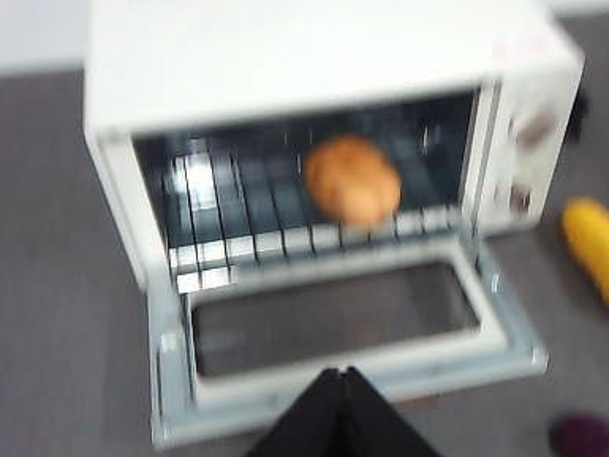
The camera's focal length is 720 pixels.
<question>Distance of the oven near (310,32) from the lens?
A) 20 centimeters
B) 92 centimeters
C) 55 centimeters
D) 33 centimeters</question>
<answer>C</answer>
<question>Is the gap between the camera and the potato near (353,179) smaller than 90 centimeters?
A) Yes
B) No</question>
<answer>A</answer>
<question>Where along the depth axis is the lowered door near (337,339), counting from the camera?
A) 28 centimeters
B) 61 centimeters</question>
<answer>B</answer>
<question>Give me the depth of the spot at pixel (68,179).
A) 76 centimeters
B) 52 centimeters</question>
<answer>A</answer>
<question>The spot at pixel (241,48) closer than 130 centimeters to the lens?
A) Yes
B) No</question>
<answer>A</answer>
